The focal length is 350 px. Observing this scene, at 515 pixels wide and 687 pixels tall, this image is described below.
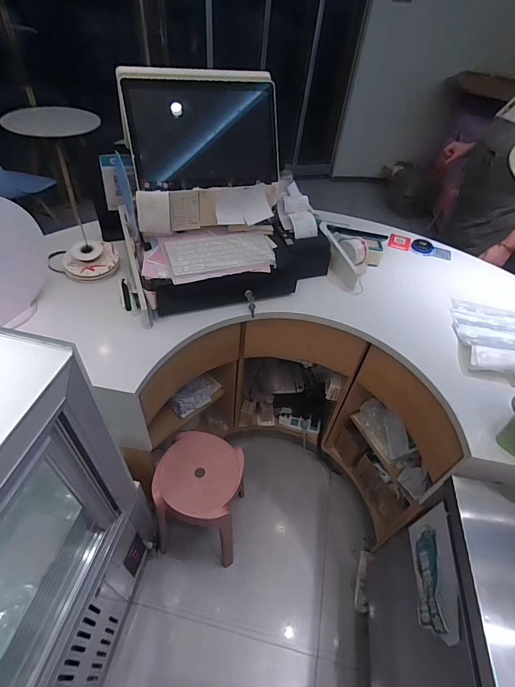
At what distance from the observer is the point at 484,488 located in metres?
0.74

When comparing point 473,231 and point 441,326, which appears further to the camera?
point 473,231

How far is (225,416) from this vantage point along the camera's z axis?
1.49 metres

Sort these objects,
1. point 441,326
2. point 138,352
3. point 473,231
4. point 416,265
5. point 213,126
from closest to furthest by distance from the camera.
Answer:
point 213,126, point 441,326, point 138,352, point 416,265, point 473,231

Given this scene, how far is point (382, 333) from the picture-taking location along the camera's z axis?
1026 mm

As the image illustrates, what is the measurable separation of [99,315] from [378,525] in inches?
47.38

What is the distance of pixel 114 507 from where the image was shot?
0.87 meters

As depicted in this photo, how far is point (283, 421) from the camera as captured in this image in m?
1.58

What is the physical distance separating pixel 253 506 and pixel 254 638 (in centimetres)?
41.4

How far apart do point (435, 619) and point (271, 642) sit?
68.5 centimetres

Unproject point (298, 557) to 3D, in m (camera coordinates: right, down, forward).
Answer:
(0.151, 0.789, 1.288)

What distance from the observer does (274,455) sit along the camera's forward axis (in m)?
1.55

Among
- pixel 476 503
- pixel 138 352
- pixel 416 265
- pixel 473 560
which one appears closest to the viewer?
pixel 473 560

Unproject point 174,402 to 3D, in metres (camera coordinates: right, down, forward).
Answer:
(-0.304, 0.217, 1.285)

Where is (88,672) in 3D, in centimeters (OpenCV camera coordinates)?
(-40.6, 79.0, 84.1)

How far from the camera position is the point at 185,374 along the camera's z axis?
1.06 meters

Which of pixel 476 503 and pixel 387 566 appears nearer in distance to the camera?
pixel 476 503

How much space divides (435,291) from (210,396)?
0.88 metres

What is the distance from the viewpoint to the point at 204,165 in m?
0.90

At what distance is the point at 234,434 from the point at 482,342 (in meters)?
1.02

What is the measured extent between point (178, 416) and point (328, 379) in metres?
0.57

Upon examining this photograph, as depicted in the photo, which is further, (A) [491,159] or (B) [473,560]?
(A) [491,159]

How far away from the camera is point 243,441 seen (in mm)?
1552
